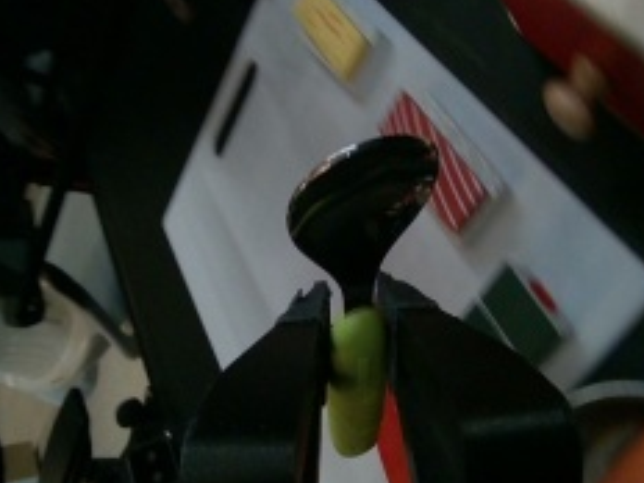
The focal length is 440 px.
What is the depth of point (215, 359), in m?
0.410
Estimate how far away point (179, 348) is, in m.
0.451
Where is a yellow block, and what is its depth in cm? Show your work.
Pixel: (328, 29)
Edge pixels: (311, 44), (348, 15)
Size in pixels = √((348 - 311)² + (44 - 15)²) = 47 px
Actual size ≈ 3.2 cm
Distance from the camera = focal length · actual size / size in pixels = 440 · 3.2 / 47 = 30.0 cm
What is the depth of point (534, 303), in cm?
20.6
